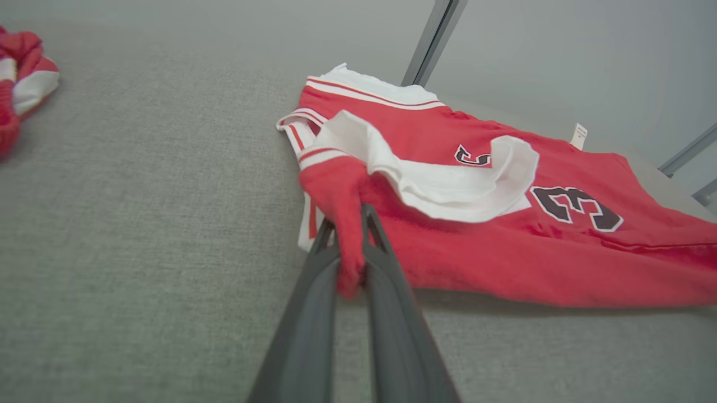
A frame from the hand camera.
What's the distance to the red shirt near <504, 252> from the camera position?
A. 3.2 inches
B. 1.6 inches
C. 6.5 inches
C
Find the distance between the spot at pixel <620, 19> and the camera.
A. 51.4 inches
B. 23.7 inches
B
Distance from camera to the spot at pixel <618, 120>: does it exceed 50 inches?
A. No
B. Yes
A
does the spot at pixel <261, 92> sit further than 20 inches away from the lens
A. Yes
B. No
B
What's the camera depth reading for the spot at pixel <213, 378>?
A. 2.5 inches
B. 1.4 inches
C. 4.2 inches
D. 7.2 inches
C
Is the spot at pixel <457, 87> nearer the camera than the spot at pixel <204, 250>, or is it the reverse?
A. the spot at pixel <457, 87>
B. the spot at pixel <204, 250>
B
Given 60 inches, is the spot at pixel <478, 48> nearer the camera than that?
A. Yes
B. No
A
